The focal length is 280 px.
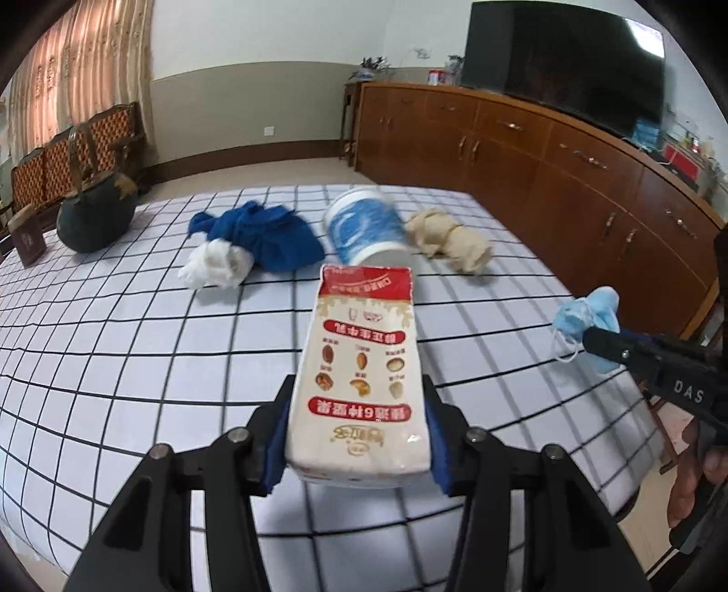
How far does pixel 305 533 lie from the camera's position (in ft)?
0.326

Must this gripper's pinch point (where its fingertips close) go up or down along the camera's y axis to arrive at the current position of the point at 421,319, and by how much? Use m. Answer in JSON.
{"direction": "up", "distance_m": 0.028}

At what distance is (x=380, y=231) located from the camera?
0.200 meters

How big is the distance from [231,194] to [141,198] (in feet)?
6.717

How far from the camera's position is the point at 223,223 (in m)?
0.209

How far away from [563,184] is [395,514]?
3.557 feet

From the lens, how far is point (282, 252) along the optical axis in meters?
0.220

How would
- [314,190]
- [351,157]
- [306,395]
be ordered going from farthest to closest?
[351,157]
[314,190]
[306,395]

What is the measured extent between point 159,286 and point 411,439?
256mm

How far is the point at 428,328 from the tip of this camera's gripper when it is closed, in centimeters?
9.8

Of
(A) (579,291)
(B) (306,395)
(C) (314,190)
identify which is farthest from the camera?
(A) (579,291)

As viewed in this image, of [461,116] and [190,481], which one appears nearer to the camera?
[190,481]

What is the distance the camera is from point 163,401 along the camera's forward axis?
0.461 feet

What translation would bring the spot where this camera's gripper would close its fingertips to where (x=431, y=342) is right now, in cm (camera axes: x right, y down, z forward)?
(5.6, -1.2, 6.7)

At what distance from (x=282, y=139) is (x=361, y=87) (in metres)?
0.871

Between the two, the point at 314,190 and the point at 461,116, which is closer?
the point at 314,190

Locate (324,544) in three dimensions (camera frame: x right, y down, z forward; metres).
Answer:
(-0.015, 0.109, 0.096)

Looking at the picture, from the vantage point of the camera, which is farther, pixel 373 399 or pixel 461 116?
pixel 461 116

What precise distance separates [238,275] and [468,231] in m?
0.218

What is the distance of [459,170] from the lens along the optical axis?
1151mm

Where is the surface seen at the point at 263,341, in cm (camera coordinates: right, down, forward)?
(-6.4, 2.1, 18.6)

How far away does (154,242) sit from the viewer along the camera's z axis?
0.910 ft

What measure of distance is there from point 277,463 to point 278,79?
2.629 meters

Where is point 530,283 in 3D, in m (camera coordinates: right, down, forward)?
(0.199, -0.032, 0.270)

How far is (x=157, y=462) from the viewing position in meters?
0.056

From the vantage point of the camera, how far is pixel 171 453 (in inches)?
2.41

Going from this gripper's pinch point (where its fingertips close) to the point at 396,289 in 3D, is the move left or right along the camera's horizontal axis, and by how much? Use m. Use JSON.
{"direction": "right", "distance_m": 0.021}
